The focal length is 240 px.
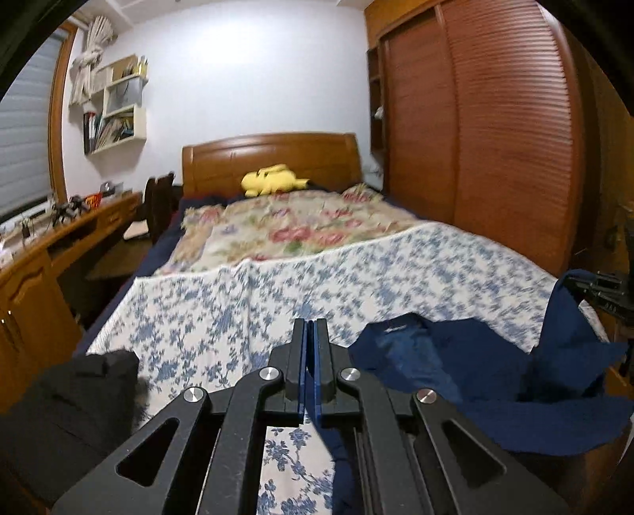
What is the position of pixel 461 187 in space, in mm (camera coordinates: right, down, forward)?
(752, -393, 1002)

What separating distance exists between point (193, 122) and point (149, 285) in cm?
147.1

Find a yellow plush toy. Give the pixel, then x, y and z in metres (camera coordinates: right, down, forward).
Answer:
(274,180), at (-0.247, -0.580, 1.567)

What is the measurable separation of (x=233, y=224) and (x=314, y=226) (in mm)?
423

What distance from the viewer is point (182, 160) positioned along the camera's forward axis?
1.523 m

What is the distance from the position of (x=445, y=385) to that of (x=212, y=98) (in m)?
2.085

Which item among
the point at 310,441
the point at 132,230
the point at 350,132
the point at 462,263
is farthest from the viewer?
the point at 350,132

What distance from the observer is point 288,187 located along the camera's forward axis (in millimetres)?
1595

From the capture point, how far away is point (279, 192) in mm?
1585

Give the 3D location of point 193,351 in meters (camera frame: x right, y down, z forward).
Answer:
(-0.231, 0.167, 0.424)

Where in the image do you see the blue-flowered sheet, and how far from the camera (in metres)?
[277,293], 0.609 metres

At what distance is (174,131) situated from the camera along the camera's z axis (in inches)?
56.97

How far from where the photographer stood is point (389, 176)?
1.671 metres

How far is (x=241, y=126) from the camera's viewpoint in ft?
5.237

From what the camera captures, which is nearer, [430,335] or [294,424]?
[294,424]

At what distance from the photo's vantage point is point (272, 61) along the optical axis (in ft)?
4.634

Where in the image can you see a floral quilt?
(293, 230)

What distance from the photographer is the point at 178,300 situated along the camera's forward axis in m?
0.583

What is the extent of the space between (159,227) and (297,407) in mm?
1303

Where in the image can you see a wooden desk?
(48,254)

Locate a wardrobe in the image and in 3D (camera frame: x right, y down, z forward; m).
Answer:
(495, 131), at (0.785, -0.575, 0.688)

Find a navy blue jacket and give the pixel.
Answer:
(468, 365)

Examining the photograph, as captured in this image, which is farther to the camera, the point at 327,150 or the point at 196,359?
the point at 327,150
